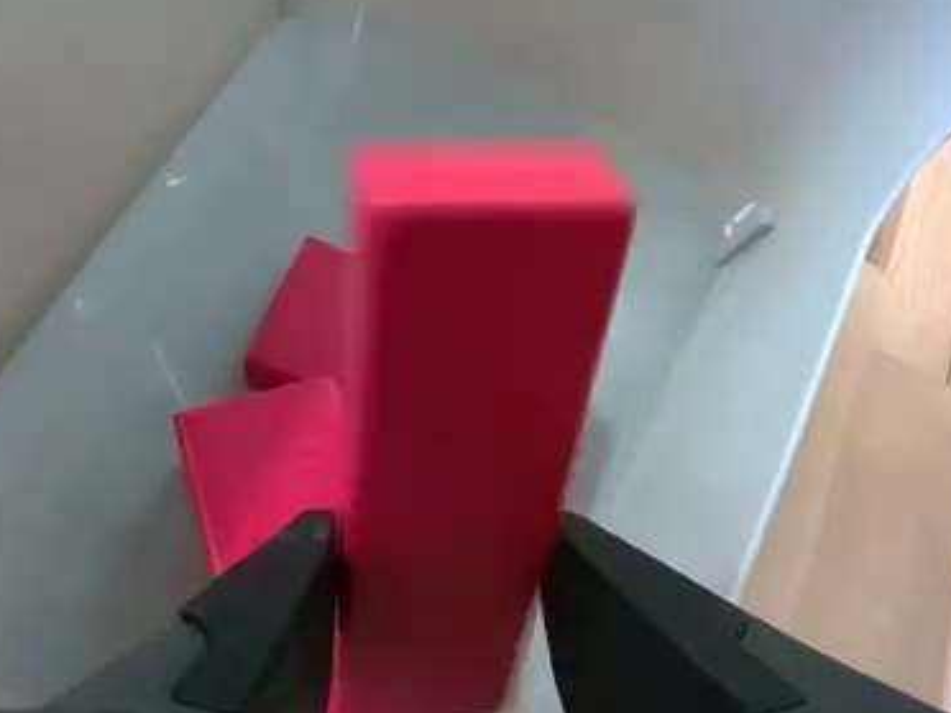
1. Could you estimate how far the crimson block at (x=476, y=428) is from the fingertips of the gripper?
3.1 centimetres.
